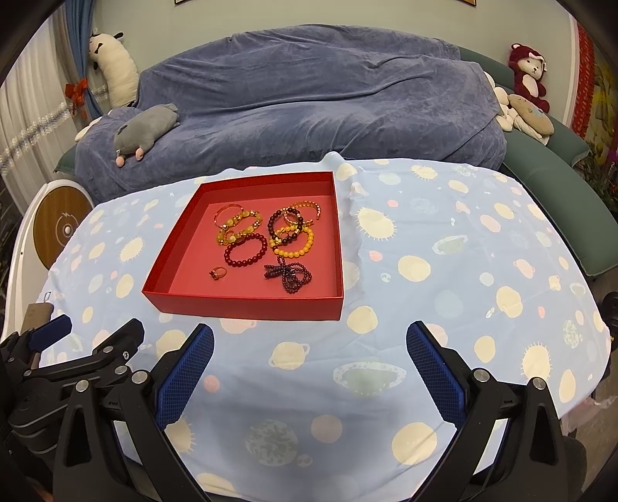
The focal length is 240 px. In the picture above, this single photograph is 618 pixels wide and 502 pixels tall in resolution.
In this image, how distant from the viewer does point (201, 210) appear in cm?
40.0

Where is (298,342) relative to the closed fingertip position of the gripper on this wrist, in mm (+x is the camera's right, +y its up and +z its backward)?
(-14, -53, -119)

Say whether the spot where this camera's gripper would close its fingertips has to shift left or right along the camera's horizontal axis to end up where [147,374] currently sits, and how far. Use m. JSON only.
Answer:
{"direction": "left", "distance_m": 0.059}

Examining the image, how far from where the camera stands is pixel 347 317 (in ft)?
0.866

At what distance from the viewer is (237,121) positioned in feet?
3.046

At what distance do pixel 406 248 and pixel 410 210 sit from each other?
3.68 inches

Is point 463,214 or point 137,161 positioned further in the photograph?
point 137,161

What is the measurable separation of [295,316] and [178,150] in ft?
3.214

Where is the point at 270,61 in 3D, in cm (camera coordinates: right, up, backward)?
(-21.1, 107.1, -95.1)

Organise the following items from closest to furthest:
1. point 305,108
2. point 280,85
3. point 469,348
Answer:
1. point 469,348
2. point 305,108
3. point 280,85

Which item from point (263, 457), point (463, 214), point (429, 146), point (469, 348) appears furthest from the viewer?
point (429, 146)

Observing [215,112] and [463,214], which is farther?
[215,112]

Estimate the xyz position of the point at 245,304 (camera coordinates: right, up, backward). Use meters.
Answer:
(-0.067, -0.046, -0.240)

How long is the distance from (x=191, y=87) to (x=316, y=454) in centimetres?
164.9

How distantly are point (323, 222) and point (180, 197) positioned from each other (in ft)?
1.100

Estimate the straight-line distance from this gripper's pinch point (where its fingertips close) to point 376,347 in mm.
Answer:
140

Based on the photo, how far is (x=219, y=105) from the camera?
107.8 cm

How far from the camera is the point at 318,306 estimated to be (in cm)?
23.7

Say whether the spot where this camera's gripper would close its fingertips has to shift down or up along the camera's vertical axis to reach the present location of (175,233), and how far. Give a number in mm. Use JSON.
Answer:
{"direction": "up", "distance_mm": 77}

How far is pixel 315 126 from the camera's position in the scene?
0.836m

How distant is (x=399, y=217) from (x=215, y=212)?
0.322m

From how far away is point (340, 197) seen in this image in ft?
1.324

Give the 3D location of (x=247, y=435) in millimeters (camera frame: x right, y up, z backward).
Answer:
(-62, -172, -183)

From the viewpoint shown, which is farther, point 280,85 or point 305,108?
point 280,85

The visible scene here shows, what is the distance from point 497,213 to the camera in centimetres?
36.8

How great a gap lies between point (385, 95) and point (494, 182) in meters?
0.861

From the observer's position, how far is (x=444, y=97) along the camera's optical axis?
875mm
